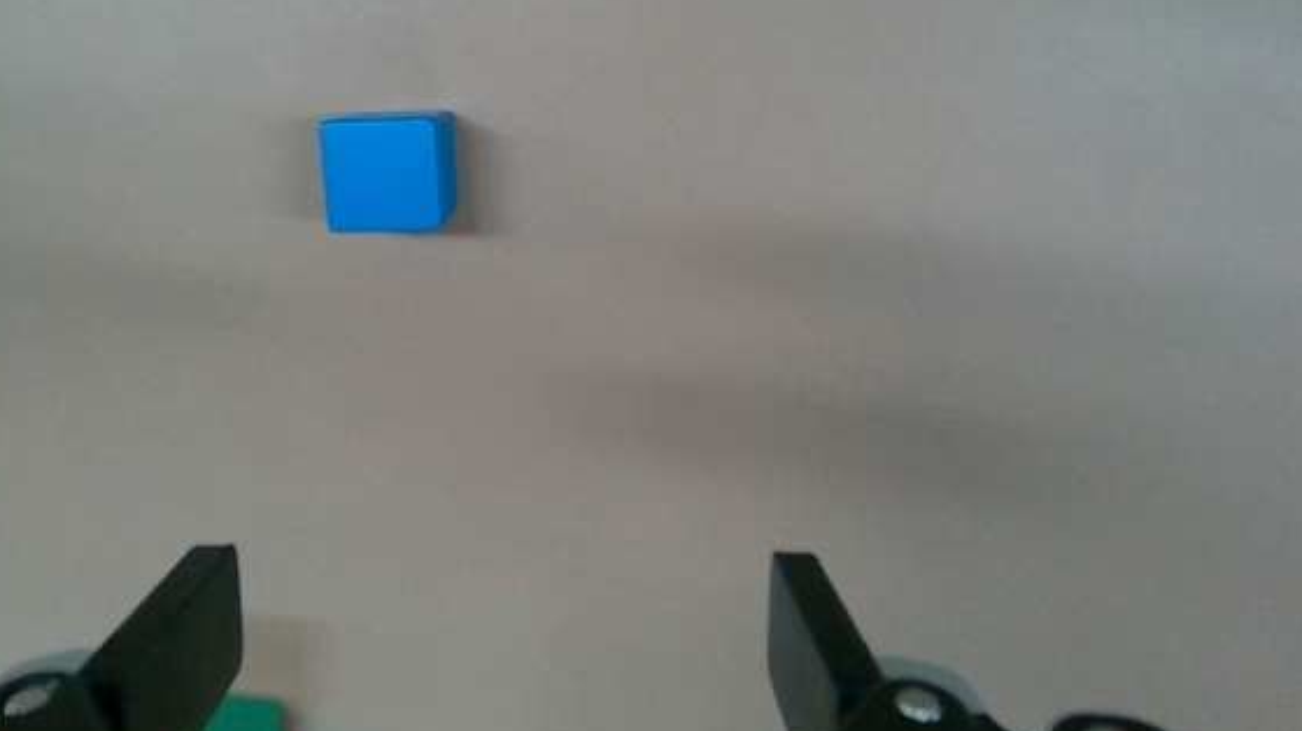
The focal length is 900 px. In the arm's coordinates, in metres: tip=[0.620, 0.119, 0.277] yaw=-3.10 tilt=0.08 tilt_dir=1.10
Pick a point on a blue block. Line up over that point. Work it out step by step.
Blue block: at (385, 161)
Spot straight below the gripper: (568, 261)
Gap right in the image ≈ -0.075 m
Gap up in the image ≈ 0.054 m
Image right, in the arm's axes = (cos(yaw), sin(yaw)) = (cos(-3.10), sin(-3.10)) = (-0.999, -0.042)
Image up, in the arm's axes = (-sin(yaw), cos(yaw)) = (0.042, -0.999)
Move = gap right × image right + gap up × image up = -0.075 × (-0.999, -0.042) + 0.054 × (0.042, -0.999) = (0.077, -0.051) m
Target = tip + move = (0.620, 0.119) + (0.077, -0.051) = (0.697, 0.068) m
Distance to move = √(0.077² + (-0.051)²) = 0.092 m
Lined up to begin with (within 0.02 m)? 0.092 ≥ 0.02, so no
